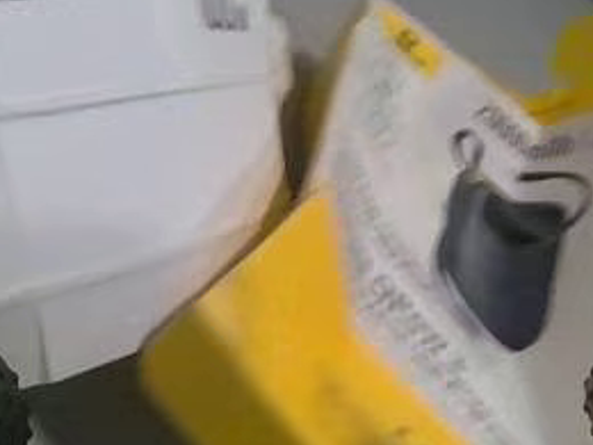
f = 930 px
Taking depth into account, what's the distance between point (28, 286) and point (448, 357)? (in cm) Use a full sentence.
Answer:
The distance of point (28, 286) from point (448, 357) is about 8 centimeters.
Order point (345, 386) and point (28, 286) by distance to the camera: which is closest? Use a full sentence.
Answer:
Between point (345, 386) and point (28, 286), the one closer to the camera is point (28, 286).
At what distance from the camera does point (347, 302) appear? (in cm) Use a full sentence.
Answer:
The estimated depth of point (347, 302) from the camera is 14 centimeters.
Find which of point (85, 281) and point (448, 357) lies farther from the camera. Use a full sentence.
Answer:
Of point (85, 281) and point (448, 357), the more remote from the camera is point (448, 357).
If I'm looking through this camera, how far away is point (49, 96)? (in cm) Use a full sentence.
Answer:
Point (49, 96) has a depth from the camera of 10 centimeters.
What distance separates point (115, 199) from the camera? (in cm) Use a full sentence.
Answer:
Looking through the camera, point (115, 199) is about 11 centimeters away.
